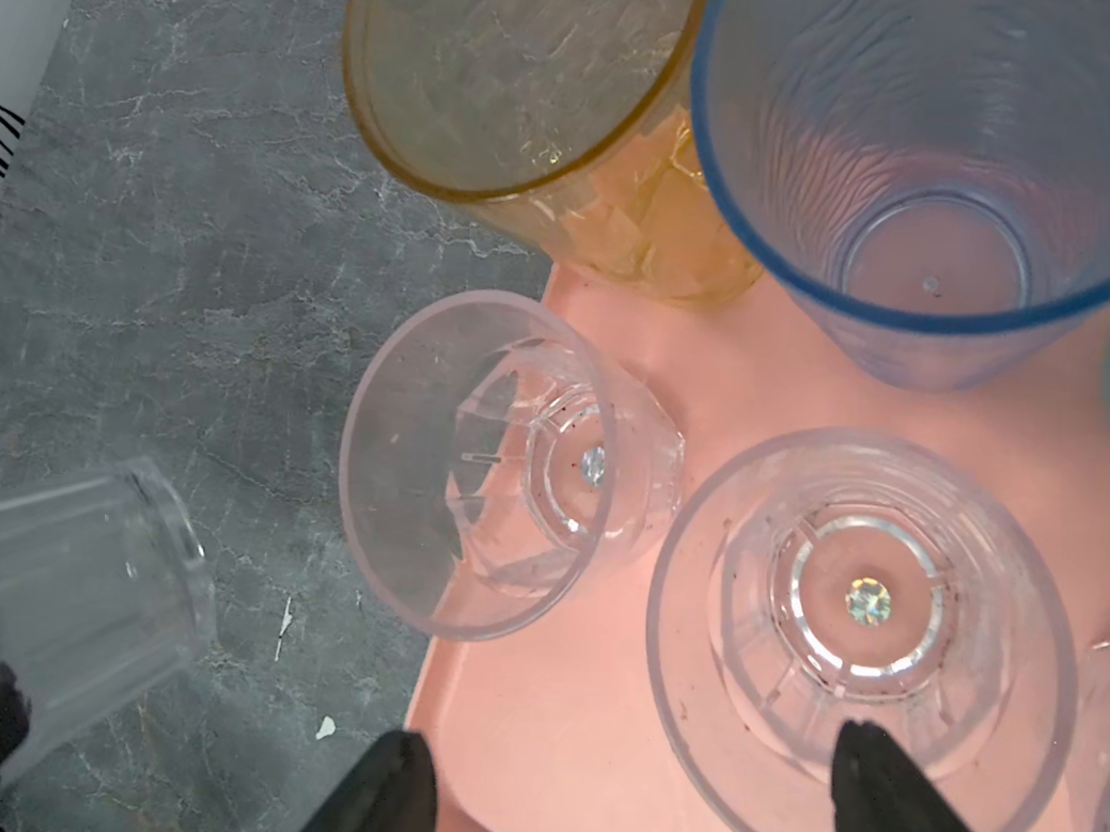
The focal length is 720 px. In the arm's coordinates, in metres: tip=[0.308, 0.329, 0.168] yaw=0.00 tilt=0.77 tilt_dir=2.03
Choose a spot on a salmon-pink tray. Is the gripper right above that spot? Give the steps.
Salmon-pink tray: at (577, 821)
Spot straight below the gripper: (809, 613)
Offset right in the picture ≈ -0.083 m
Offset up in the picture ≈ -0.068 m
Picture right, in the arm's axes = (cos(yaw), sin(yaw)) = (cos(0.00), sin(0.00)) = (1.000, 0.000)
Picture up, in the arm's axes = (-sin(yaw), cos(yaw)) = (0.000, 1.000)
Move = offset right × picture right + offset up × picture up = -0.083 × (1.000, 0.000) + (-0.068) × (0.000, 1.000) = (-0.083, -0.068) m
New position = tip + move = (0.308, 0.329) + (-0.083, -0.068) = (0.225, 0.261) m
Length of the move = √((-0.083)² + (-0.068)²) = 0.107 m
Lined up (within 0.02 m)? 0.107 ≥ 0.02, so no
